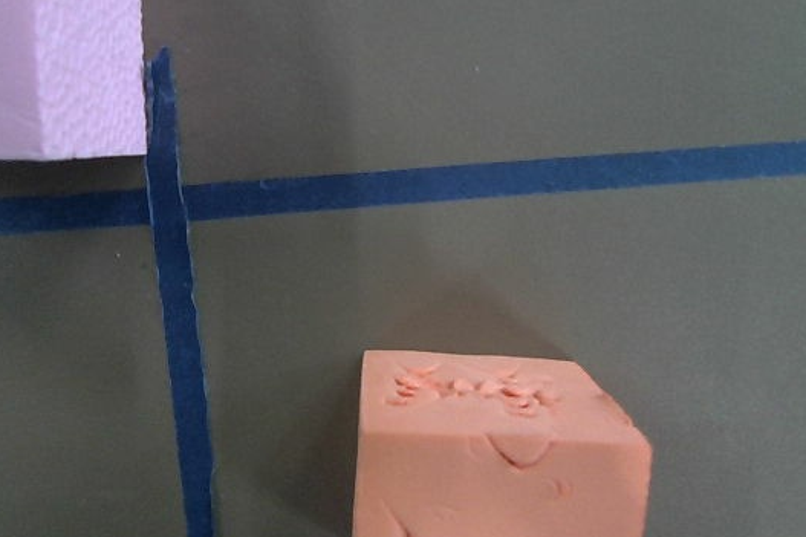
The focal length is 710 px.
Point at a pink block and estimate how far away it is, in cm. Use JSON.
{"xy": [503, 468], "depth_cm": 14.5}
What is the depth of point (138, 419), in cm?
19.7
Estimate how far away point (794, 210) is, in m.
0.206
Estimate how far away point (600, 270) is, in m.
0.203
